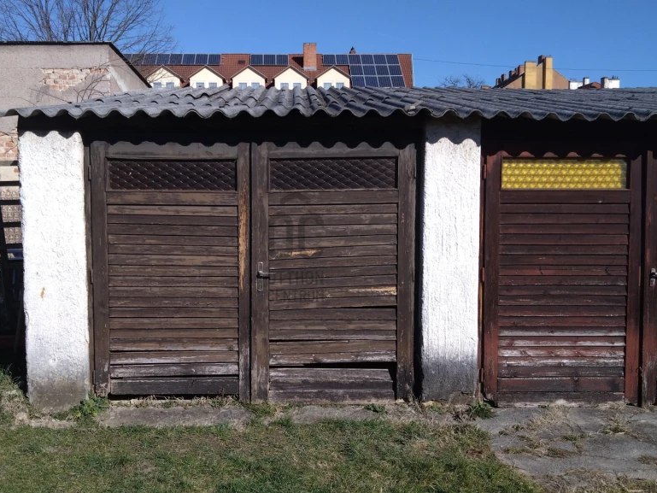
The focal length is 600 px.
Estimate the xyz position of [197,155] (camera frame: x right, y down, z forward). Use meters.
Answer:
(-1.10, -0.76, 4.95)

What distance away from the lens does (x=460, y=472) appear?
3.95 meters

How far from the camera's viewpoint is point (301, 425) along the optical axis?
4.69 meters

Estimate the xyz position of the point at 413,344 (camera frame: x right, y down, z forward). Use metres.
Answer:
(0.74, 0.85, 5.23)

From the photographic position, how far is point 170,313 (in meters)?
5.06

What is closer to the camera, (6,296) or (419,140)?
(419,140)

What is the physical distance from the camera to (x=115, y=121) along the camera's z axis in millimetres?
4786

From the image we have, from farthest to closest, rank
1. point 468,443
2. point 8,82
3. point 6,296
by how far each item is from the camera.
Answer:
point 8,82 > point 6,296 > point 468,443

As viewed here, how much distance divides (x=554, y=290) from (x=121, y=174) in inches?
150

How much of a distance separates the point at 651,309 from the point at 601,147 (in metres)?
1.45

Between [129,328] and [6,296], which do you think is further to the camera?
[6,296]

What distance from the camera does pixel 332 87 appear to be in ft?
24.4

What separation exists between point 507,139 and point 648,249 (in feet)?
4.98

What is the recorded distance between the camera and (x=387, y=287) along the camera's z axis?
518 centimetres

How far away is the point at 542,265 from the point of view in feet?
17.1

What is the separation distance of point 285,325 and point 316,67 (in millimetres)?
32936

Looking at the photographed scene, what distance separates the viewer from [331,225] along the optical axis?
511 centimetres

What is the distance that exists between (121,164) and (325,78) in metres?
27.8

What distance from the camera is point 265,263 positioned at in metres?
5.08

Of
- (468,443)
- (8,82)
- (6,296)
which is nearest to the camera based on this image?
(468,443)

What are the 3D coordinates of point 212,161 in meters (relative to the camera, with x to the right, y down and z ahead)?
(-0.98, -0.72, 4.99)

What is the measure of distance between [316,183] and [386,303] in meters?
1.20
